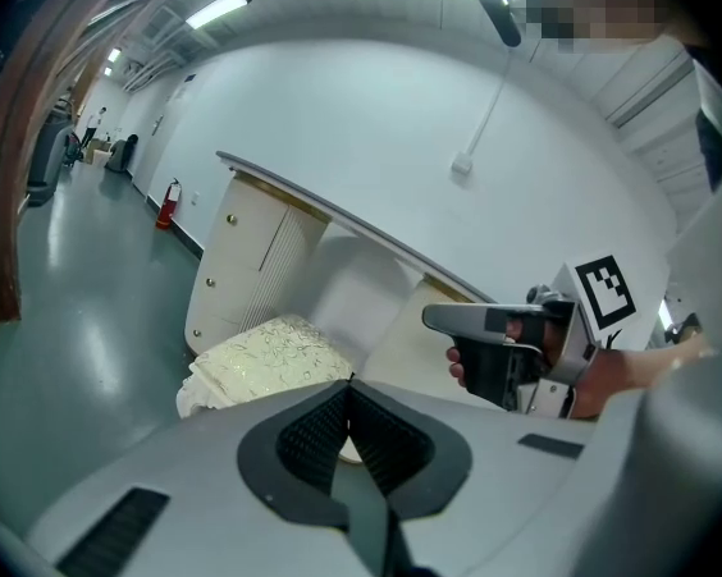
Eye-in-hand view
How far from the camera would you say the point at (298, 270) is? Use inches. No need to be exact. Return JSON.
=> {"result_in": 27}
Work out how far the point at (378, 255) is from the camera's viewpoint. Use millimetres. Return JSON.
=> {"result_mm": 977}
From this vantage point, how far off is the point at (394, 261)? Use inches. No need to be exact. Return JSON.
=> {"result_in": 38}
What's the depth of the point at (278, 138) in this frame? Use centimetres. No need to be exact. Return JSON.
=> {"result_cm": 106}
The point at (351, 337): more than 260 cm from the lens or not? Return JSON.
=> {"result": false}
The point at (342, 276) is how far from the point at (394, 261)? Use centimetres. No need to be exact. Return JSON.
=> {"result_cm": 29}
